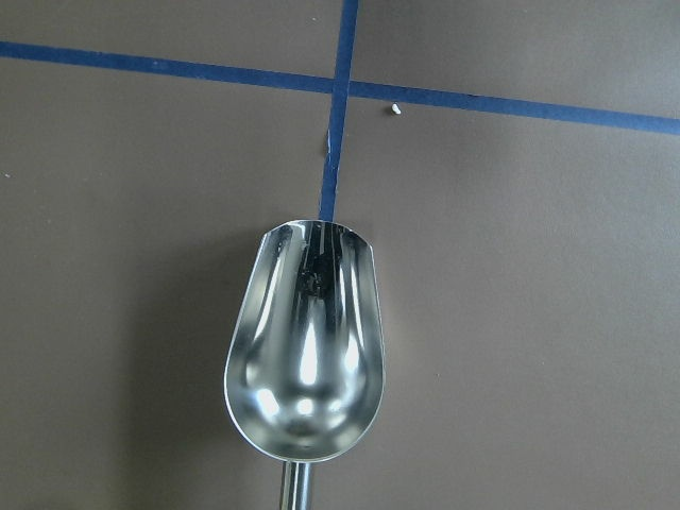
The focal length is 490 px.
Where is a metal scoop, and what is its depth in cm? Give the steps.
Pixel: (305, 369)
Endpoints: (283, 460), (342, 226)
Size in pixels = √((342 - 283)² + (460 - 226)²) = 241 px
Physical size ≈ 15.0 cm
Depth = focal length · physical size / size in pixels = 490 · 15.0 / 241 = 30.5 cm
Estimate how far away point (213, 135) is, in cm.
32.9
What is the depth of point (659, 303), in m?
0.341
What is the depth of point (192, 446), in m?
0.343
